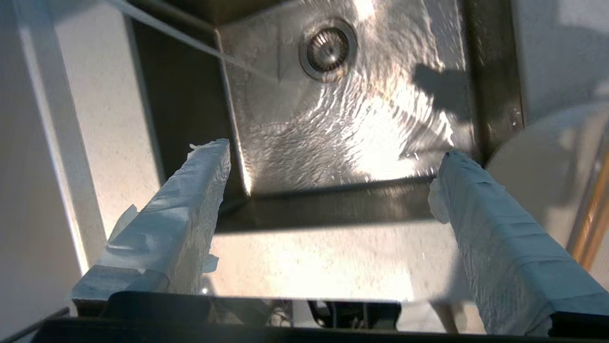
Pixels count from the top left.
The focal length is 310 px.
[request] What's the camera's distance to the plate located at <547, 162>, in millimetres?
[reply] Approximately 302 millimetres.
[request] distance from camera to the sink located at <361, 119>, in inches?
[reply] Approximately 23.4 inches.
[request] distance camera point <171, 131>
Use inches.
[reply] Approximately 21.1 inches.
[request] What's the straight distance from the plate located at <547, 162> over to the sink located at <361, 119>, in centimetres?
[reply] Approximately 33.4 centimetres.
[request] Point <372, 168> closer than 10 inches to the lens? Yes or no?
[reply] No.
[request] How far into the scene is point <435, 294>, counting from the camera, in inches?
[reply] Approximately 14.3 inches.
